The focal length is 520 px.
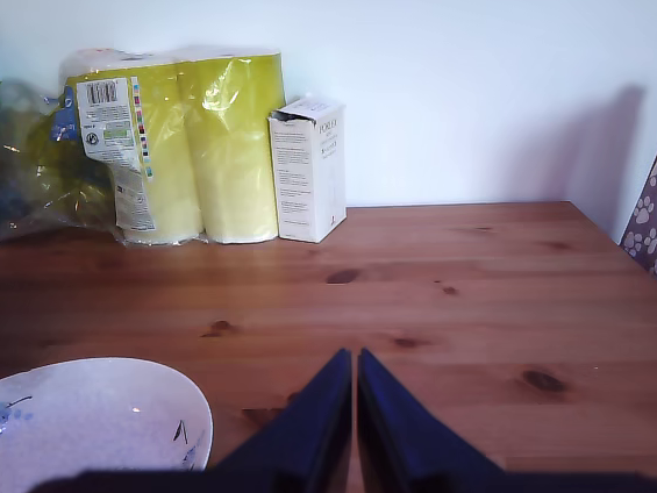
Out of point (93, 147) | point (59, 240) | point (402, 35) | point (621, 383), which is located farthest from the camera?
point (59, 240)

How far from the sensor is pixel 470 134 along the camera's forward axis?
685 millimetres

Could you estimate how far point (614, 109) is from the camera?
26.28 inches

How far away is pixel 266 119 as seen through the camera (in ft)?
1.930

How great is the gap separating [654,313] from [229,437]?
37.6 cm

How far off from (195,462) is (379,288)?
285 mm

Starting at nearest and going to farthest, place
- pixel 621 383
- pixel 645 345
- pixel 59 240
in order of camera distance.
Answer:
pixel 621 383
pixel 645 345
pixel 59 240

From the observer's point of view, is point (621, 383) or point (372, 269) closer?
point (621, 383)

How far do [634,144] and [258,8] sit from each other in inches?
20.01

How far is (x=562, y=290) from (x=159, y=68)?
462 mm

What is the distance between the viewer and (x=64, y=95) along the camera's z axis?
0.604 meters

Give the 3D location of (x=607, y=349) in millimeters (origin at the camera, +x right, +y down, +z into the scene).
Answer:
(223, 82, 414)

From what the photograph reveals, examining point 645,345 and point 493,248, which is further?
point 493,248

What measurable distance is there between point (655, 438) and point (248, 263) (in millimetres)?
432

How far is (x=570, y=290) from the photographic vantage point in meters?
0.508

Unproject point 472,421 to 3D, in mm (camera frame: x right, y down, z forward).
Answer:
(96, 117, 348)

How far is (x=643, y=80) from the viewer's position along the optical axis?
2.136 ft

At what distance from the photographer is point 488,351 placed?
0.421 meters

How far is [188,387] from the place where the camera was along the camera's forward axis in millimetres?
339

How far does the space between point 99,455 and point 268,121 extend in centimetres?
37.9

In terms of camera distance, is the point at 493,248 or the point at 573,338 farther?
the point at 493,248

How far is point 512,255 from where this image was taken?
1.942ft

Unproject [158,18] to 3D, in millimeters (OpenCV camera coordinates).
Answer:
(-196, -264, 623)
